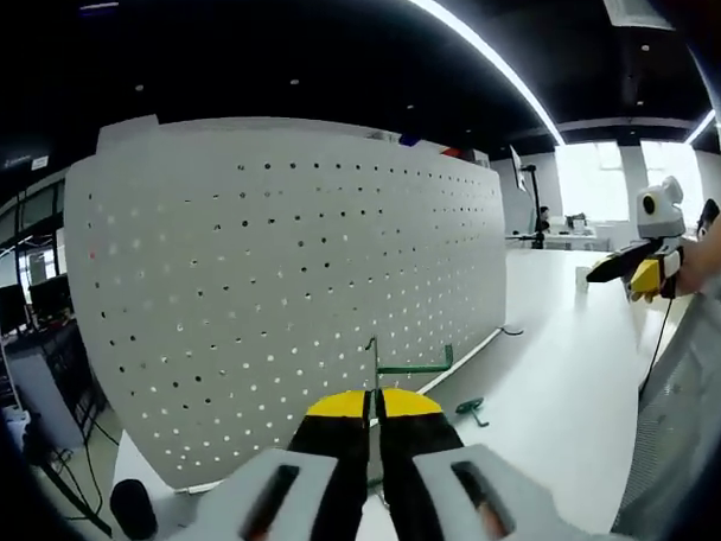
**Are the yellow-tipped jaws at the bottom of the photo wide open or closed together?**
The yellow-tipped jaws are closed together, or very nearly so.

**Please estimate how far the surface at (x=218, y=166) lies from the surface at (x=177, y=277). [centimetres]**
10.2 centimeters

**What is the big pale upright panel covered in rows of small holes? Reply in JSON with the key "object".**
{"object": "pegboard"}

**Please estimate how far the surface at (x=197, y=139) lies from the table seen at (x=555, y=396). [centimetres]**
54.3 centimeters

**Please determine how far apart the spare hook seen at (x=470, y=406) and the pegboard seen at (x=284, y=278) are. [centimetres]**
29.5 centimeters

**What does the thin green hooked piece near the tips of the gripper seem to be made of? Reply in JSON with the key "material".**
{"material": "metal, with a green finish"}

